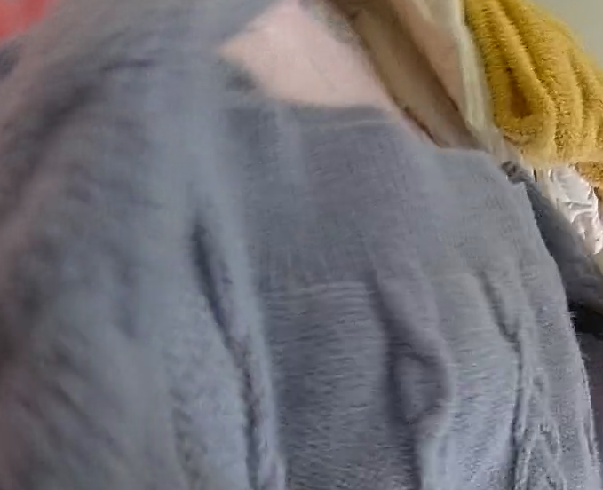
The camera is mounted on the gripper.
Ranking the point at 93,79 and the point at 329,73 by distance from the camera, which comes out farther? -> the point at 329,73
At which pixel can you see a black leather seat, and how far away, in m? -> I don't see the black leather seat anywhere in the frame.
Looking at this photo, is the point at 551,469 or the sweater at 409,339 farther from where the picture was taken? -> the point at 551,469
